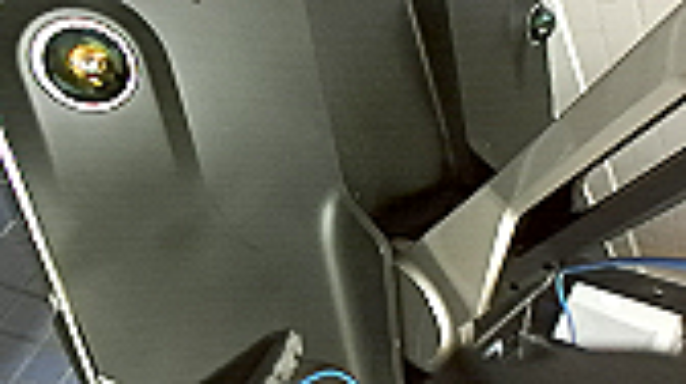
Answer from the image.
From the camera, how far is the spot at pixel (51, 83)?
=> In this image, the depth of the spot at pixel (51, 83) is roughly 8.0 inches.
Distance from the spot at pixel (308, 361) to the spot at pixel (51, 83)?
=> Going straight from the spot at pixel (51, 83) to the spot at pixel (308, 361) covers 10.8 inches.
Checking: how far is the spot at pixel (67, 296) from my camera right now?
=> The spot at pixel (67, 296) sits 8.6 inches from the camera.
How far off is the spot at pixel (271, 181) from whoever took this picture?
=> The estimated depth of the spot at pixel (271, 181) from the camera is 11.6 inches.
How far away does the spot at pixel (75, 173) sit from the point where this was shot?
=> In camera coordinates, the spot at pixel (75, 173) has a depth of 8.6 inches.
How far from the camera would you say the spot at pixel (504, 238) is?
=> The distance between the lens and the spot at pixel (504, 238) is 10.6 inches.
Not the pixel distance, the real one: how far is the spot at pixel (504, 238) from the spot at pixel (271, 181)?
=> From the spot at pixel (504, 238) to the spot at pixel (271, 181) it is 7.2 inches.
